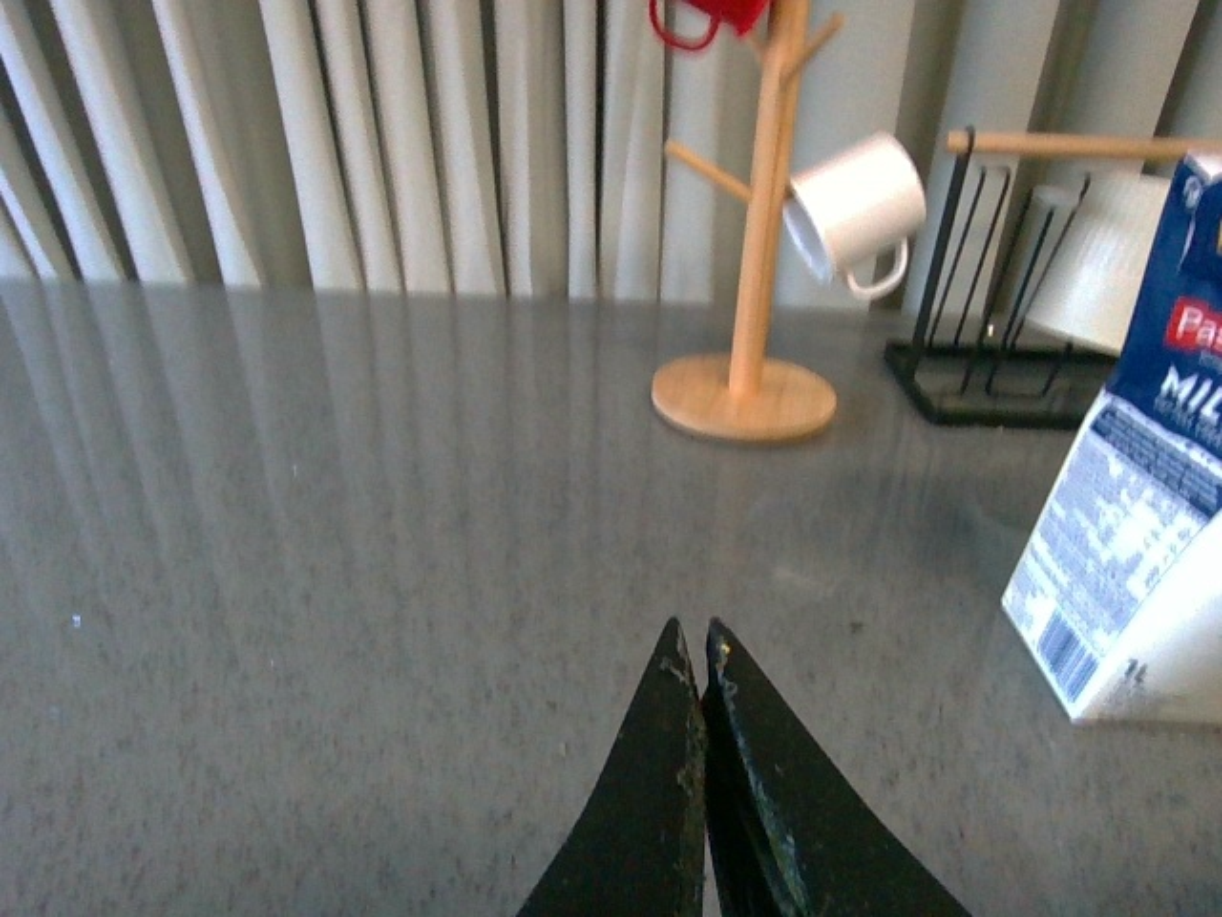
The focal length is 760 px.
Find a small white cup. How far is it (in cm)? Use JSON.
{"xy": [854, 207], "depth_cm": 43.8}
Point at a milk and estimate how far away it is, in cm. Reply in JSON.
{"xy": [1144, 478], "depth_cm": 26.4}
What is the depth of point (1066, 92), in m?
0.640
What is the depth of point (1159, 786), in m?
0.266
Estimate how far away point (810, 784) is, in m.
0.069
